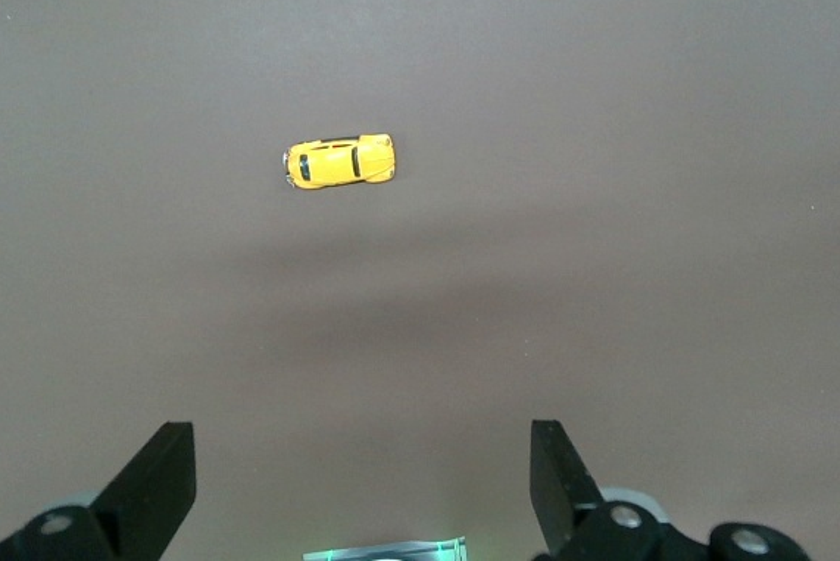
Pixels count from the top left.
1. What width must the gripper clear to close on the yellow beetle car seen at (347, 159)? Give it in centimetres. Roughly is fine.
Probably around 4 centimetres.
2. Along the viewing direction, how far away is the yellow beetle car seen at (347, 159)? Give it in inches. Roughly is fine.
Its depth is about 22 inches.
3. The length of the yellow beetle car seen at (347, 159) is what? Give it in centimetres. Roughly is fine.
Best guess, 11 centimetres.
